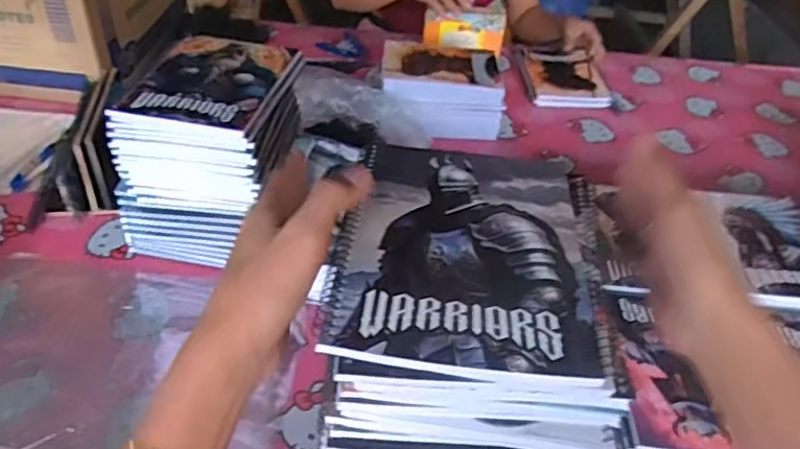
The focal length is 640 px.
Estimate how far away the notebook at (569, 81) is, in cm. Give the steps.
Edge pixels: (514, 50), (613, 104)
True span ≈ 22.4 cm
Span in pixels = √((613 − 514)² + (104 − 50)²) = 113 px
Distance = focal length × true span ÷ span in pixels = 640 × 22.4 ÷ 113 = 126.9 cm
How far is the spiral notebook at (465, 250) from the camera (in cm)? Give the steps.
Edge pixels: (319, 337), (607, 337)
True span ≈ 18.1 cm
Span in pixels = 607 − 319 = 288 px
Distance = focal length × true span ÷ span in pixels = 640 × 18.1 ÷ 288 = 40.2 cm
